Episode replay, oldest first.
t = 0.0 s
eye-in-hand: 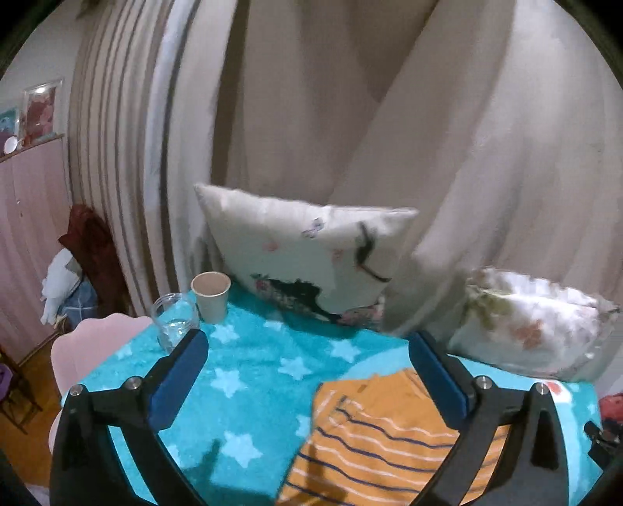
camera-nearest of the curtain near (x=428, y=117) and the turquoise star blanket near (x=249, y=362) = The curtain.
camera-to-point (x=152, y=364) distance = 32.8 cm.
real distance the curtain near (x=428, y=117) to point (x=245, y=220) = 33.8 cm.
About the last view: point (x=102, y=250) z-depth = 87.3 cm.
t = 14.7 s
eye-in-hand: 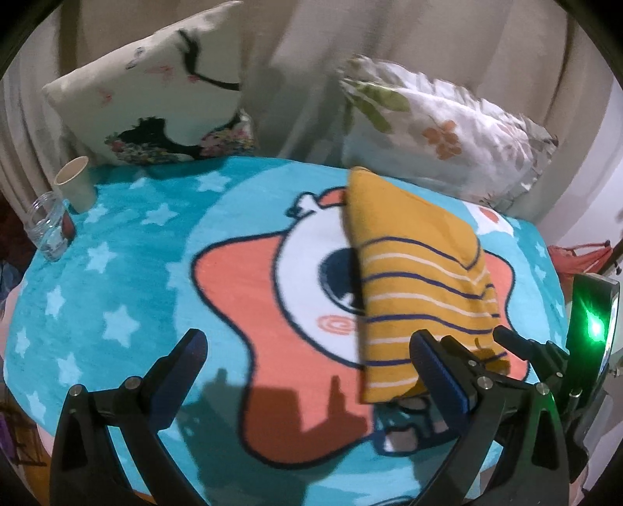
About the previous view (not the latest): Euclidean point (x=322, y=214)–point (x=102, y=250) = 118.3 cm.
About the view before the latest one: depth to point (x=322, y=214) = 33.2 cm.
